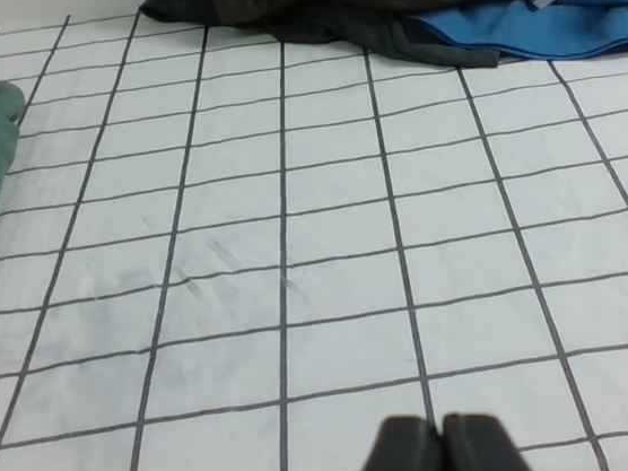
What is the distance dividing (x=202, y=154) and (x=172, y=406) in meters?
0.18

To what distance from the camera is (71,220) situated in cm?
48.1

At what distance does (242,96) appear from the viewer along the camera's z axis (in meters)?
0.56

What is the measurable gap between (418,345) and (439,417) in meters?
0.04

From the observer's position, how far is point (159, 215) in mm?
472

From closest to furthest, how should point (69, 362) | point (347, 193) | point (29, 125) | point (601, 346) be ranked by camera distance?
point (601, 346) → point (69, 362) → point (347, 193) → point (29, 125)

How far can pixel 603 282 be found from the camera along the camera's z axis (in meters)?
0.38

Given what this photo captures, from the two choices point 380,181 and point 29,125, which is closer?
point 380,181

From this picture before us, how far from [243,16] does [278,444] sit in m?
0.35

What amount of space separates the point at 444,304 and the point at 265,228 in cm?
10.0

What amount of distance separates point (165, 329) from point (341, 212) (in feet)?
0.31

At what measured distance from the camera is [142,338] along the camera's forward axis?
397mm

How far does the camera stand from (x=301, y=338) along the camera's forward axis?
380 mm

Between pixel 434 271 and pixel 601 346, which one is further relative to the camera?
pixel 434 271

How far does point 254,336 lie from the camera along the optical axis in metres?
0.39

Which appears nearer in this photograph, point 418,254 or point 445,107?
point 418,254

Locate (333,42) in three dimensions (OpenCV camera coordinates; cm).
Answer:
(1.2, -11.4, 60.4)

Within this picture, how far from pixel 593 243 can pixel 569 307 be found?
4.1 centimetres

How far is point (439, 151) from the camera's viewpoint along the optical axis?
47.8cm

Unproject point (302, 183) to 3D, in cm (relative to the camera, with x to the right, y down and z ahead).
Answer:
(-0.5, -2.4, 47.5)

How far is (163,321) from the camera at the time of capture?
405mm

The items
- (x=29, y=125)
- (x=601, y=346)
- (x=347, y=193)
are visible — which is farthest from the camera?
(x=29, y=125)

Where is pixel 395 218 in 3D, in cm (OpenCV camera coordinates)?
(3.5, -0.7, 43.7)
